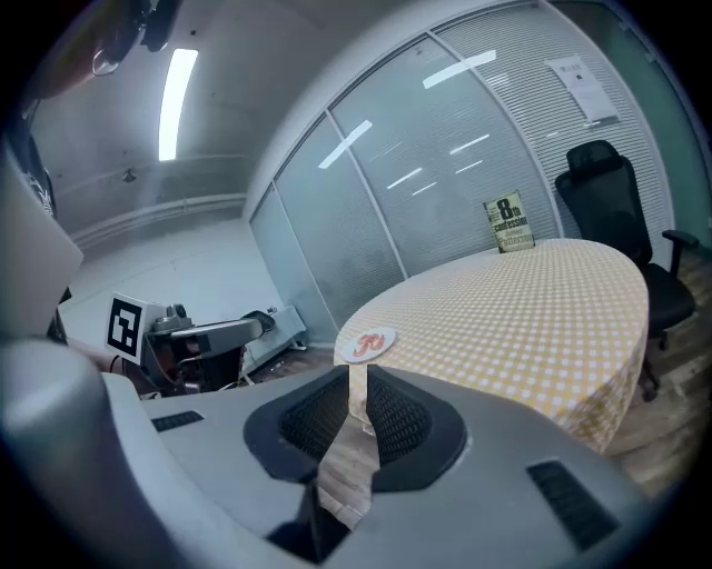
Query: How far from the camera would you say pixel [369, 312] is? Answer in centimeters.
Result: 69.9 cm.
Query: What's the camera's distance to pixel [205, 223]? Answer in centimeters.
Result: 207.2 cm.
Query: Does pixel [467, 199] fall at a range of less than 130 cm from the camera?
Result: Yep.
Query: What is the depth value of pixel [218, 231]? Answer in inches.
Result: 86.6 in.
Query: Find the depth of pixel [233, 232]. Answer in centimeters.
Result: 234.3 cm.
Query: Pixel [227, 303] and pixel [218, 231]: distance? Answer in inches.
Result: 46.5 in.
